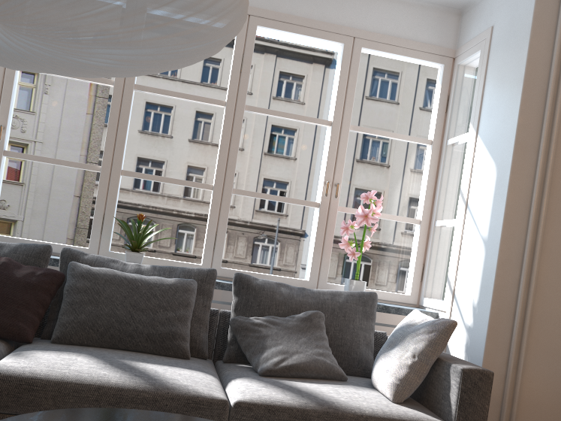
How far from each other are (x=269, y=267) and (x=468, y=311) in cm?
5371

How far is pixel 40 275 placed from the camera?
3230mm

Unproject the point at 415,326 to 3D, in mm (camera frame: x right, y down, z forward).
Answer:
(642, 551, 3130)

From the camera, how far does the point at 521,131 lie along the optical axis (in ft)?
11.5

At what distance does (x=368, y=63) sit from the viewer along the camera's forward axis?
55170 millimetres

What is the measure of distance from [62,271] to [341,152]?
1888 millimetres

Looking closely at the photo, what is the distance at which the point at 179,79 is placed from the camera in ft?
195

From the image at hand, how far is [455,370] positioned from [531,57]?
5.66ft

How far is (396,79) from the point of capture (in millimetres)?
54660

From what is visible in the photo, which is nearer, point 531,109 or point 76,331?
point 76,331

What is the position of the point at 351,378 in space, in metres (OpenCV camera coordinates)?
(0.37, 0.86, 3.36)

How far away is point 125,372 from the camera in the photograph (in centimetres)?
269

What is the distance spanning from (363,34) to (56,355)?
2.78 m

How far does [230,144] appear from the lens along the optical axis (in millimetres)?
4184

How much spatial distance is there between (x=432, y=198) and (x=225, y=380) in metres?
2.04

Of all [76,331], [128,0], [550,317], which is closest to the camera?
[128,0]

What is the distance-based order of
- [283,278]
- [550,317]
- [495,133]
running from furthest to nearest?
[283,278], [495,133], [550,317]

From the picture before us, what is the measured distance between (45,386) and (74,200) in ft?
190

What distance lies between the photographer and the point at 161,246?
58285 mm

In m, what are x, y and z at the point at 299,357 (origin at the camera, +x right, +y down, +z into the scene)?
(0.09, 0.70, 3.15)

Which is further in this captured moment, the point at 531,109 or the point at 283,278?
the point at 283,278

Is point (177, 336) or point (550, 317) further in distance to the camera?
point (550, 317)

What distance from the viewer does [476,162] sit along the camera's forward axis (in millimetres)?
3886
